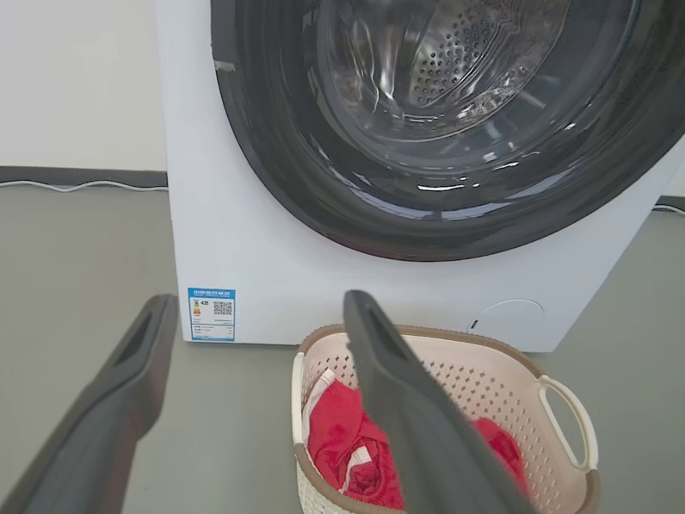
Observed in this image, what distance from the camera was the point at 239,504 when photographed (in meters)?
0.444

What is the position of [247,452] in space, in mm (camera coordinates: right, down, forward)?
(-114, 239, 496)

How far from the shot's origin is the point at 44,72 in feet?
2.487

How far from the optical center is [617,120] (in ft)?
1.546

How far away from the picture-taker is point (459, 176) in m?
0.499

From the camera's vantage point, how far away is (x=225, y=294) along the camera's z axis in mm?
548

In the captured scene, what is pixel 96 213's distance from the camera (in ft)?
2.858

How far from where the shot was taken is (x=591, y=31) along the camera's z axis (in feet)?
1.454

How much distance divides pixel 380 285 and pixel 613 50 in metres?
0.339

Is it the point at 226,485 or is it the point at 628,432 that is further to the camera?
the point at 628,432

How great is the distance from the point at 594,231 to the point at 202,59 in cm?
50.8

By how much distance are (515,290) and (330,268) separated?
0.266 metres

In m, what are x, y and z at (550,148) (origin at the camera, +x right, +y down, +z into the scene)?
(0.220, -0.116, 0.499)

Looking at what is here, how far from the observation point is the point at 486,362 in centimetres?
54.9

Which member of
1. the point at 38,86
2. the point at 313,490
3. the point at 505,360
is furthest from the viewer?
the point at 38,86

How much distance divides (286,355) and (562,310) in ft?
1.339

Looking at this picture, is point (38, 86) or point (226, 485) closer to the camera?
point (226, 485)

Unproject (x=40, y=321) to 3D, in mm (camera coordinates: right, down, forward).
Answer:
(-467, 100, 587)

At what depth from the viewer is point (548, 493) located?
1.463 ft

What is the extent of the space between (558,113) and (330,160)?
0.249m

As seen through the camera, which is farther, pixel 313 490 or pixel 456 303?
pixel 456 303

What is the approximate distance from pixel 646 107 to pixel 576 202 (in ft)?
0.358

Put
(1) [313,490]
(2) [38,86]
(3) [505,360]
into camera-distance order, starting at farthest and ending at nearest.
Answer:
1. (2) [38,86]
2. (3) [505,360]
3. (1) [313,490]
